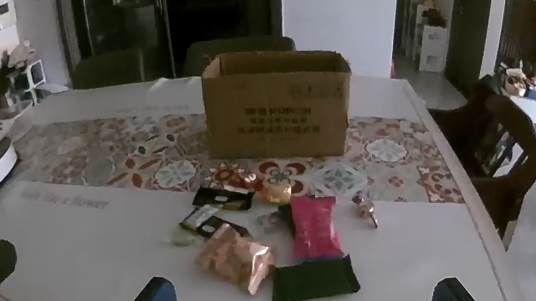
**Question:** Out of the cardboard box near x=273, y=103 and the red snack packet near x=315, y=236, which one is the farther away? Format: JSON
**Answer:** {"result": "cardboard box"}

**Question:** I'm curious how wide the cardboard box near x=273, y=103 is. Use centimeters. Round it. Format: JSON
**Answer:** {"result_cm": 22}

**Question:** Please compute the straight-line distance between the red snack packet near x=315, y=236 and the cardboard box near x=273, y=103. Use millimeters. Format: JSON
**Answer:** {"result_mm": 223}

